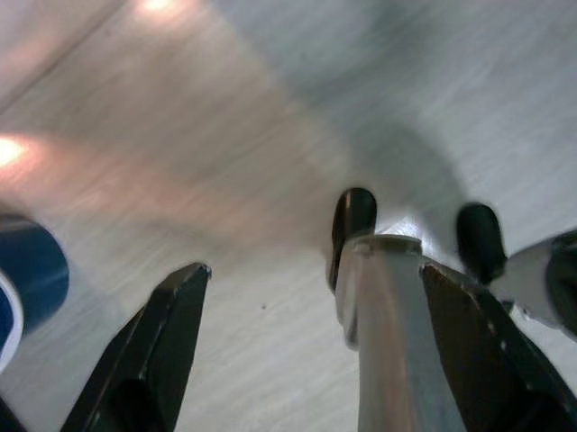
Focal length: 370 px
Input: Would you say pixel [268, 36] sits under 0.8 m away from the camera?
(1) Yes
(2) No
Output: (1) Yes
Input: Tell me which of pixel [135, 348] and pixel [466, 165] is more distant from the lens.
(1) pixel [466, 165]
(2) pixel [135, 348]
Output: (1) pixel [466, 165]
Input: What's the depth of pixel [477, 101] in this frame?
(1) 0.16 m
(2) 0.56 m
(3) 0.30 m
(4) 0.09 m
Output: (2) 0.56 m
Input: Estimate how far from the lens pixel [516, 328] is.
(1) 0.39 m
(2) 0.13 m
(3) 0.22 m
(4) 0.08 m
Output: (4) 0.08 m
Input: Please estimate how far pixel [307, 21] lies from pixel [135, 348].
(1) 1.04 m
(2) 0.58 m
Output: (2) 0.58 m
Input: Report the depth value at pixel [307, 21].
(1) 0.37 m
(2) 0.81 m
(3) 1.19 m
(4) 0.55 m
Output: (4) 0.55 m
